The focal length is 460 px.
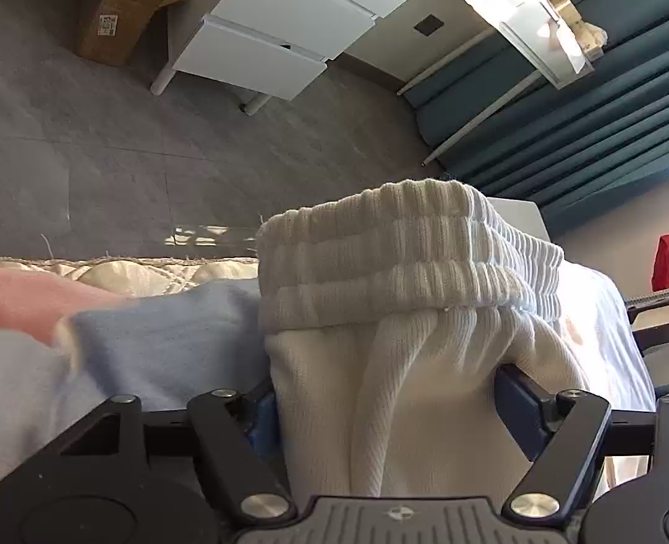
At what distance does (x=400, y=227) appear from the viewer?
12.4 cm

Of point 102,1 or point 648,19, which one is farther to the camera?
point 648,19

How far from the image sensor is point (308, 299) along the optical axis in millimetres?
129

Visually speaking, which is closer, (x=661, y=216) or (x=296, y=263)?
(x=296, y=263)

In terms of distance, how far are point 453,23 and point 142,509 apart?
1757 millimetres

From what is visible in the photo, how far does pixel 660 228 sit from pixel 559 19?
30.92 inches

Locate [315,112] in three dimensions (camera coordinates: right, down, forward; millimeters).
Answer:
(-70, -494, 1386)

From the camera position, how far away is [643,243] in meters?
1.311

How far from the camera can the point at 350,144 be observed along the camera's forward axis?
1.460 m

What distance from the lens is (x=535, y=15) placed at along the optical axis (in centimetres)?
96.1

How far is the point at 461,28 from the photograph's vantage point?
1.505 meters

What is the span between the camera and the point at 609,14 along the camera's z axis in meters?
1.249

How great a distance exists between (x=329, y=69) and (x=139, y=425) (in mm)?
1639

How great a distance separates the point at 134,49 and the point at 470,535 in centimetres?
119.6

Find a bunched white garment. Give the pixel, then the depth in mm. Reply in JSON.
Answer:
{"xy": [397, 325], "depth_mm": 120}

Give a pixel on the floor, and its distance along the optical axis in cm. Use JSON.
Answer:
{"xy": [88, 140], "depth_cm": 82.2}

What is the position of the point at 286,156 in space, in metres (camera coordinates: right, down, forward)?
(-0.134, -0.309, 1.221)

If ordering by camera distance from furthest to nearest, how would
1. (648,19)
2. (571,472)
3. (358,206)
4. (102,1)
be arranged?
(648,19)
(102,1)
(358,206)
(571,472)

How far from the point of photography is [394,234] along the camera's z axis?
0.407 ft

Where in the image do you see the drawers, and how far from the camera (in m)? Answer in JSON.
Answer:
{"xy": [286, 16], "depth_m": 0.826}
